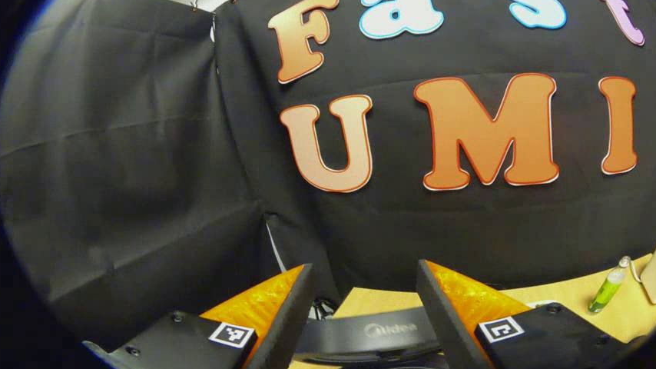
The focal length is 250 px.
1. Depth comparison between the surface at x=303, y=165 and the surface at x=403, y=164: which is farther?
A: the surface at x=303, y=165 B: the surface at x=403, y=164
A
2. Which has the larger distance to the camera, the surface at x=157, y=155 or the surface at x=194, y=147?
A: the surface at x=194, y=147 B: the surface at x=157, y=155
A
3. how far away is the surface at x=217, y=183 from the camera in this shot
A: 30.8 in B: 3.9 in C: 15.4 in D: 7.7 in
A
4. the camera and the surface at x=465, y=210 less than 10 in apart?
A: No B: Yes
A
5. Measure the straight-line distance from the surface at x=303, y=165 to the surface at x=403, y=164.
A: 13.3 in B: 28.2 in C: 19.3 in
A
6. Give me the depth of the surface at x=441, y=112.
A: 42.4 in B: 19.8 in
B
